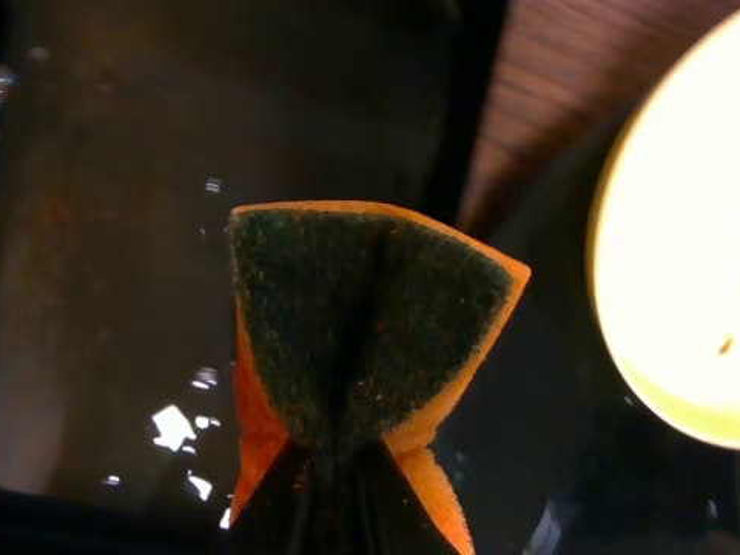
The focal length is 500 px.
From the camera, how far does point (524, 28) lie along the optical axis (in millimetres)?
214

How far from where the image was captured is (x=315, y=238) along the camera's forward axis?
0.086 m

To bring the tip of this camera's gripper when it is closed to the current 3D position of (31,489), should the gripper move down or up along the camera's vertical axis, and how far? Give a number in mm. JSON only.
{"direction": "down", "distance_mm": 55}

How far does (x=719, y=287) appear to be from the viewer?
0.220 meters

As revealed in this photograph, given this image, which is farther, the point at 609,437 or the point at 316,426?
the point at 609,437

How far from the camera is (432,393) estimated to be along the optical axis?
0.082 metres

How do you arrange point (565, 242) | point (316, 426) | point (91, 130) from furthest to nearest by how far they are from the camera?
point (565, 242)
point (91, 130)
point (316, 426)

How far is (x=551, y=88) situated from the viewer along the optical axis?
0.219 metres

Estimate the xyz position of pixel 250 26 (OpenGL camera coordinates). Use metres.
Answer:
(-0.047, 0.099, -0.194)

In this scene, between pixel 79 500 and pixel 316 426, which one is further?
pixel 79 500

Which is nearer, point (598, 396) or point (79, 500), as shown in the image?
point (79, 500)

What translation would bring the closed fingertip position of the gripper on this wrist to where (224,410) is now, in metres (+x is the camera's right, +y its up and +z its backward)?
(-0.054, -0.023, -0.113)

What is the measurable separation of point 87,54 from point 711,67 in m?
0.237

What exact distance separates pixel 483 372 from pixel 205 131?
0.506ft

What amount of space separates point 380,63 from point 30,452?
216 mm

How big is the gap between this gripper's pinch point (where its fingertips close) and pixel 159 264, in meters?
0.135

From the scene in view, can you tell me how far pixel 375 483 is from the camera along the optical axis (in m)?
0.071

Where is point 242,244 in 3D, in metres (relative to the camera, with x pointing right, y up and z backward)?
(-0.022, 0.006, -0.087)

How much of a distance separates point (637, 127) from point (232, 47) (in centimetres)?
15.9

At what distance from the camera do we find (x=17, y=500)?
197mm

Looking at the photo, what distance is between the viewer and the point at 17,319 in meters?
0.191

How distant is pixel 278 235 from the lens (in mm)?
86

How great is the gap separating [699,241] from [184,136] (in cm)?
21.3

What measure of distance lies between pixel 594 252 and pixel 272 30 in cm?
15.3

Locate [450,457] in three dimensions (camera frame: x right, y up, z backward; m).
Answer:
(0.035, -0.079, -0.224)

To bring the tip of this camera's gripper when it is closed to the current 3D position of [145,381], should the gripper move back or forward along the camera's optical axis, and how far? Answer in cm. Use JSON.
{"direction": "forward", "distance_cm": 10.7}

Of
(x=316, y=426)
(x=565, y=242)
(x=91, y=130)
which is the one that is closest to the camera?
(x=316, y=426)
